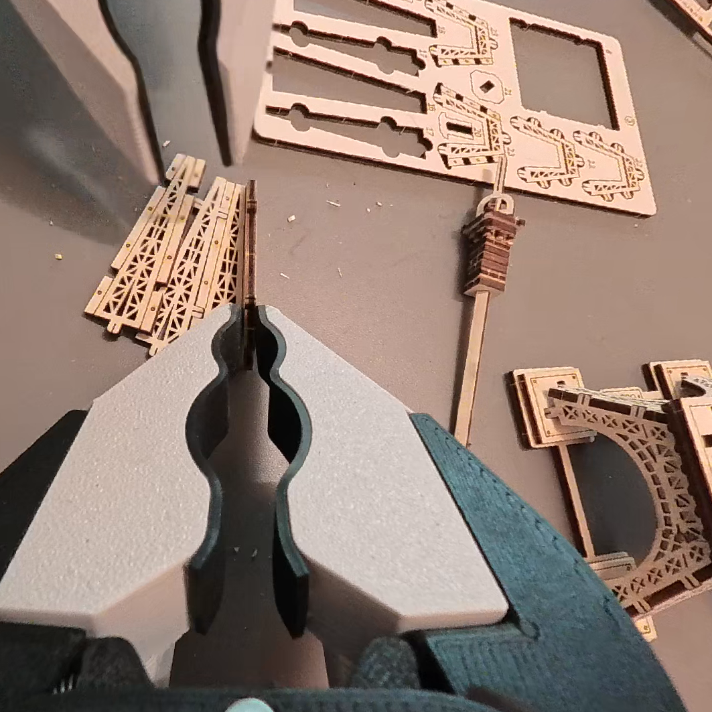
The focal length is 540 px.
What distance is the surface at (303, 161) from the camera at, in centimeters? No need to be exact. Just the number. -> 18
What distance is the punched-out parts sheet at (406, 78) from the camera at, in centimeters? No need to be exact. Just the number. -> 21
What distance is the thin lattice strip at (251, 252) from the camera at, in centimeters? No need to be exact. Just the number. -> 15
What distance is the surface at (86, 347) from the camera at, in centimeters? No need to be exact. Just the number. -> 13
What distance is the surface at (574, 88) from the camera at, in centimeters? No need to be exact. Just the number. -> 25
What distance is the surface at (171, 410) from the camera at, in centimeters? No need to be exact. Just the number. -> 9
